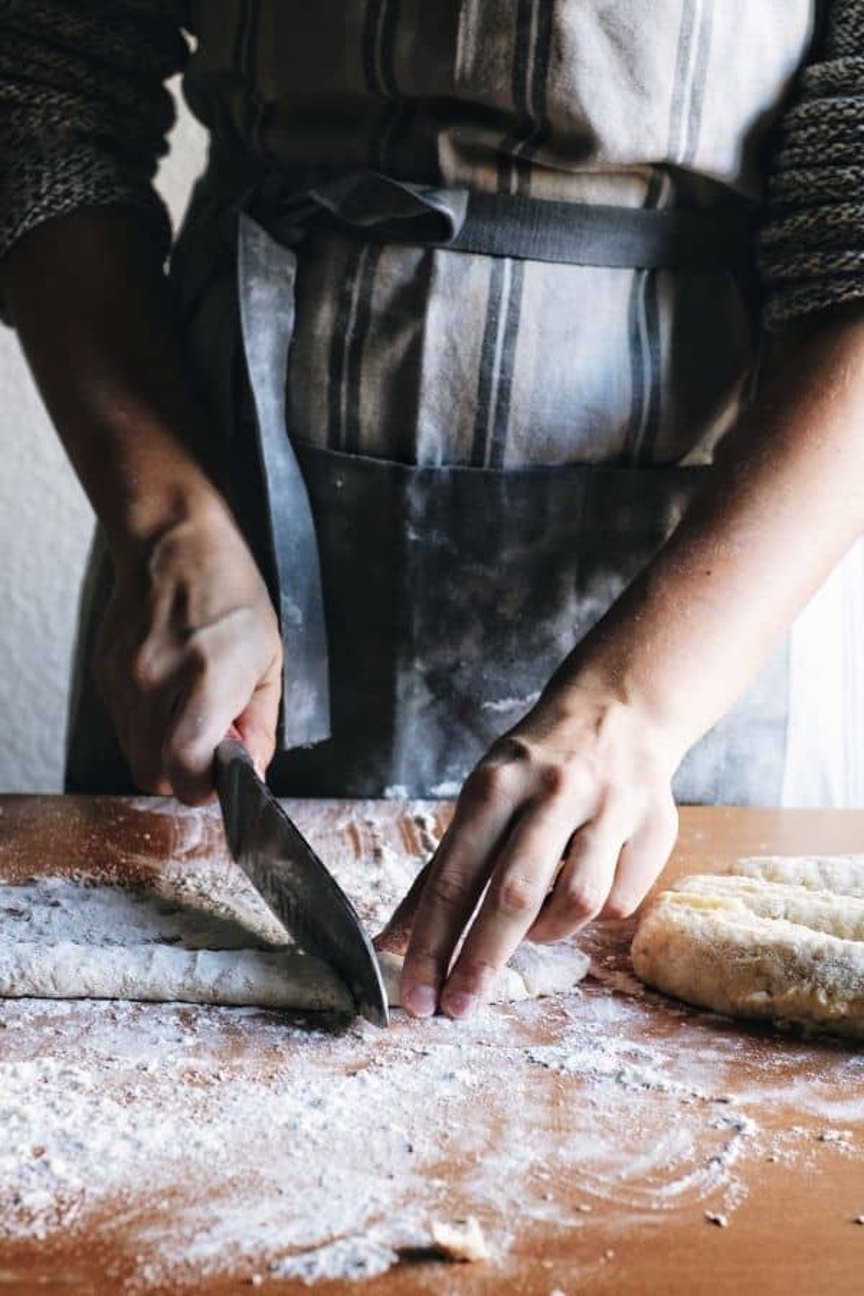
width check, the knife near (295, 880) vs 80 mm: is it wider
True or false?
false

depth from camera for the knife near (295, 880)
Maybe 1.197 m.

